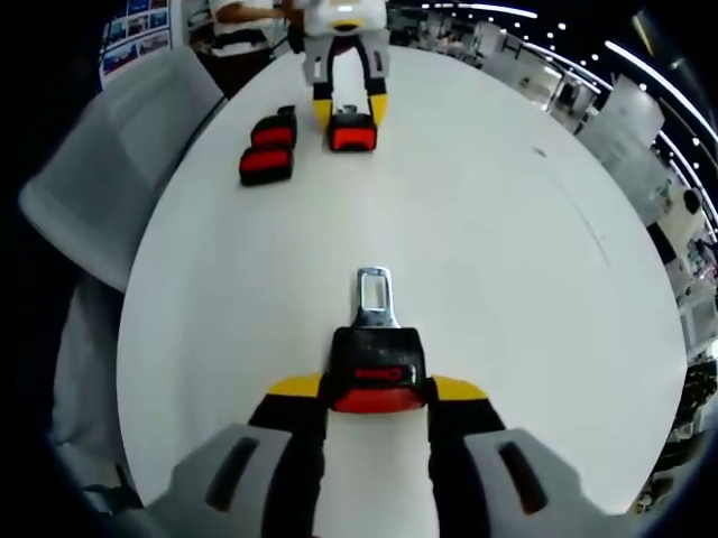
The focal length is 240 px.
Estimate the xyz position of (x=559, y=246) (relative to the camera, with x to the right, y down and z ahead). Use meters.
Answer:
(0.221, -0.033, 0.205)

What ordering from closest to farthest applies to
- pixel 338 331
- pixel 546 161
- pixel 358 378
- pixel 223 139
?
1. pixel 358 378
2. pixel 338 331
3. pixel 223 139
4. pixel 546 161

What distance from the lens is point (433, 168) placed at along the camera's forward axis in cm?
23.5

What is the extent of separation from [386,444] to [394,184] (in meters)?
0.210

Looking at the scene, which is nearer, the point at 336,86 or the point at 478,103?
the point at 336,86

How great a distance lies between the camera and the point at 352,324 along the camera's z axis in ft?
0.460

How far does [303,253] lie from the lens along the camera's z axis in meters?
0.166

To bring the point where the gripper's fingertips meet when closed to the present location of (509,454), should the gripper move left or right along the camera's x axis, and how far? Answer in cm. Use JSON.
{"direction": "right", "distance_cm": 3.8}

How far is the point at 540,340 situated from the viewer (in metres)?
0.150

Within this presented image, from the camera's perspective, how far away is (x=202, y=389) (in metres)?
0.112

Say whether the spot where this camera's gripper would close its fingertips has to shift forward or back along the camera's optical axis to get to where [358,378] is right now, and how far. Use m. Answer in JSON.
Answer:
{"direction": "back", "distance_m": 0.022}

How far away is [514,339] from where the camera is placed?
149mm

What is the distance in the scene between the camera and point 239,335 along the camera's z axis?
13.3cm

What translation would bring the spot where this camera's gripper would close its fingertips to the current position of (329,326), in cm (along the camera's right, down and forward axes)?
(-2.7, -3.0, 1.8)

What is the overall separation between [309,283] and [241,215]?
9.1 cm

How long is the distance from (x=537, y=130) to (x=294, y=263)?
2.308 ft

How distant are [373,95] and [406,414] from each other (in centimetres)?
29.5

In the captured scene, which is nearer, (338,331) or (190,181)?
(338,331)

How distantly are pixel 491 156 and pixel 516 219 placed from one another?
5.04 inches

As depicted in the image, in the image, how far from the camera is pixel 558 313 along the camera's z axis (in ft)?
0.536

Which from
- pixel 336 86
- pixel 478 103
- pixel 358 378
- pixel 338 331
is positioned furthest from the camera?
pixel 478 103

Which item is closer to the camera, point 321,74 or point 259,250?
point 259,250

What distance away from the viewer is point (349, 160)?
225 millimetres

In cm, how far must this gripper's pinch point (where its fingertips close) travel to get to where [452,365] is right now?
5.3

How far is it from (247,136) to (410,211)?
24.0cm

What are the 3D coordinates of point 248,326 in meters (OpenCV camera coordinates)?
(-0.076, 0.033, 0.137)

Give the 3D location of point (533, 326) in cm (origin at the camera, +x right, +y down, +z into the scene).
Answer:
(13.5, 4.2, 15.5)
